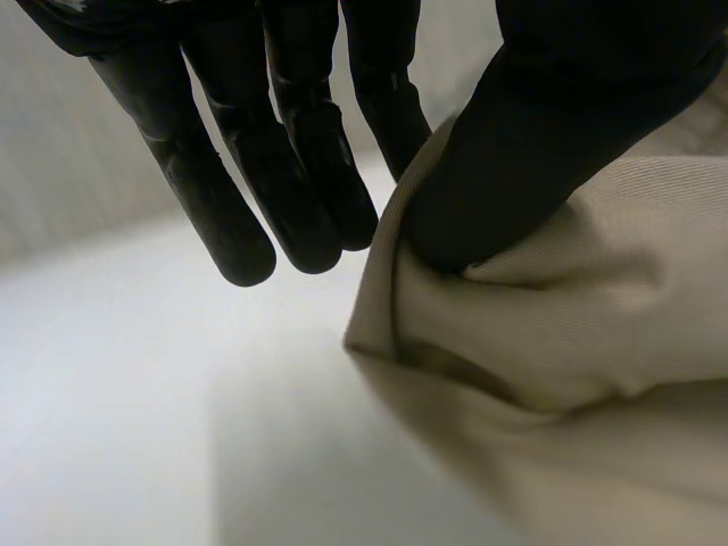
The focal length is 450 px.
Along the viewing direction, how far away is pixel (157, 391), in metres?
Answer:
0.295 m.
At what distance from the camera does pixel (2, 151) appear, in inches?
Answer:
Roughly 23.3 in.
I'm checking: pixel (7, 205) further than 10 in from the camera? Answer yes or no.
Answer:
yes
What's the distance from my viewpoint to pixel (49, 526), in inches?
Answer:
It's about 8.6 in away.
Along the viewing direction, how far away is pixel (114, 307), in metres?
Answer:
About 0.429 m.
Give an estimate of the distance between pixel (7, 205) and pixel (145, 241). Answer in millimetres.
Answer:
212 mm or so.
